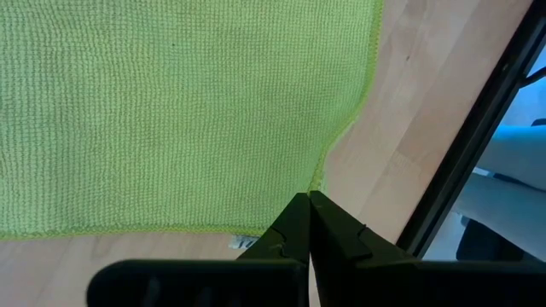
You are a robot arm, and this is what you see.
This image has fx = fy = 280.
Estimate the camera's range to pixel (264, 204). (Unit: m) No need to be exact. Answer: Looks like 0.15 metres.
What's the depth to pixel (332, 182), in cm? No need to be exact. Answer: It's about 16 centimetres away.
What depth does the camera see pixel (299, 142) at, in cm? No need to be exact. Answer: That's 15 centimetres.
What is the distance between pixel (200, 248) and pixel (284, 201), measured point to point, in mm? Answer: Approximately 52 millimetres.
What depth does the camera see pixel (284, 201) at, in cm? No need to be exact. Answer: Roughly 15 centimetres.
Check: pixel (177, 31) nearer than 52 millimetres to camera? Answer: no
